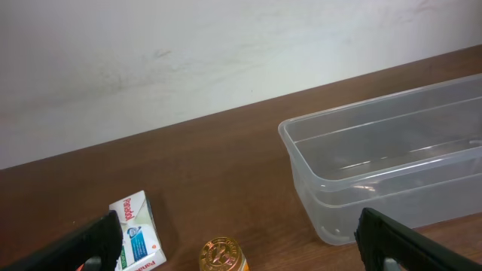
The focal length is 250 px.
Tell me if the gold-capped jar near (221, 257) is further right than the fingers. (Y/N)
N.

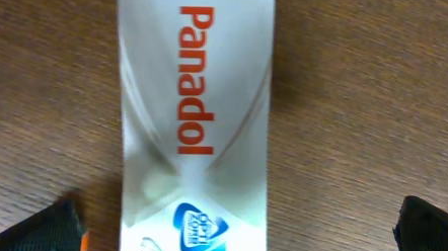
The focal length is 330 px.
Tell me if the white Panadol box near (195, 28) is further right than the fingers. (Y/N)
N.

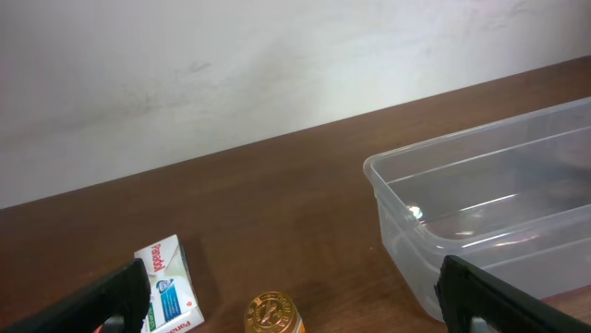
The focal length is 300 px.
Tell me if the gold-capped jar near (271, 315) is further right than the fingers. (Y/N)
N.

